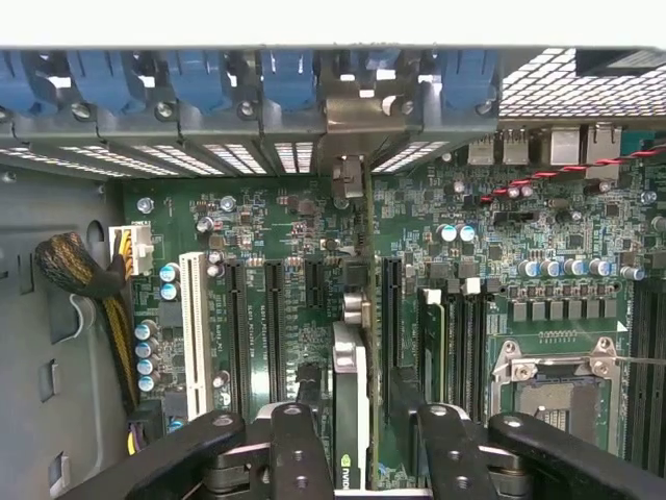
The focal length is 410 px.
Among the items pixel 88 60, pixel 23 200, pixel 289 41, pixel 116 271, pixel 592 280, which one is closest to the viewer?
pixel 289 41

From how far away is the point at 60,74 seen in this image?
0.096 metres

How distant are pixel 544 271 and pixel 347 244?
0.357 feet

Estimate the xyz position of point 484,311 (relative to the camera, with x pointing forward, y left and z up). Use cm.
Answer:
(22.1, -8.3, -3.1)

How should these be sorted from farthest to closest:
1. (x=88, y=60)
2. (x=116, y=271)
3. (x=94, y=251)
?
1. (x=94, y=251)
2. (x=116, y=271)
3. (x=88, y=60)

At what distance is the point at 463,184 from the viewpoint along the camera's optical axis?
8.49 inches

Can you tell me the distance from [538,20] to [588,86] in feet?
0.302

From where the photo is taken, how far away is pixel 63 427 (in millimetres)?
164

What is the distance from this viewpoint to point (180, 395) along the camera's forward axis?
0.704 feet

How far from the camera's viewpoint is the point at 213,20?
61 mm

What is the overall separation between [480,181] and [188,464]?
19.0cm

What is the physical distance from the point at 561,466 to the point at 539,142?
15.9 centimetres

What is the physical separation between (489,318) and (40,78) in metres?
0.216

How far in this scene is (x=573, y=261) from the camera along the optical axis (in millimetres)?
220

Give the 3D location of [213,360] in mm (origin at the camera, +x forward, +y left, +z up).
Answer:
(217, 63, -56)

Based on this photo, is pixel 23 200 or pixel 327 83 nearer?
pixel 327 83

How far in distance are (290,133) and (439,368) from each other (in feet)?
0.456

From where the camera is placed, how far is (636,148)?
0.706 ft

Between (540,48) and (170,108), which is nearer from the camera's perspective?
(540,48)

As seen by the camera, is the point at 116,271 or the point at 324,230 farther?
the point at 324,230

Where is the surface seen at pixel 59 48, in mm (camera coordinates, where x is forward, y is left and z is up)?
(62, 42, 32)

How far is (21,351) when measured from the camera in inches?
5.56

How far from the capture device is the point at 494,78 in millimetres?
100
